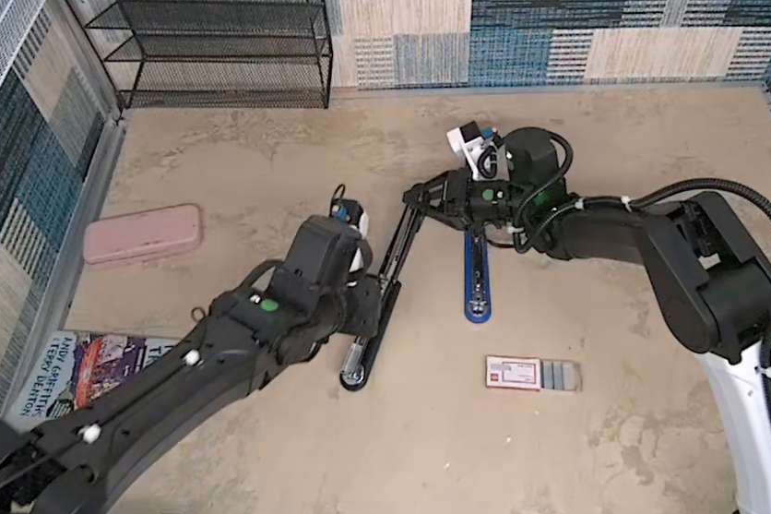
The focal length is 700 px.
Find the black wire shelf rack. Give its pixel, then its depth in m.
(192, 5), 1.135 m
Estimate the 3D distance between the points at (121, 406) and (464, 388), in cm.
50.4
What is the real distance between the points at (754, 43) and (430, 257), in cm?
70.0
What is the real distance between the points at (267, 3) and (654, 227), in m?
0.746
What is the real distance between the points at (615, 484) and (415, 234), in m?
0.398
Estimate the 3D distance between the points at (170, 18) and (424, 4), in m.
0.416
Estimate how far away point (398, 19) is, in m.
1.170
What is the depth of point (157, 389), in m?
0.507
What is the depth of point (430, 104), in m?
1.229
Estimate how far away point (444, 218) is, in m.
0.936
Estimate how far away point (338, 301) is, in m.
0.730
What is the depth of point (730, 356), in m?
0.611
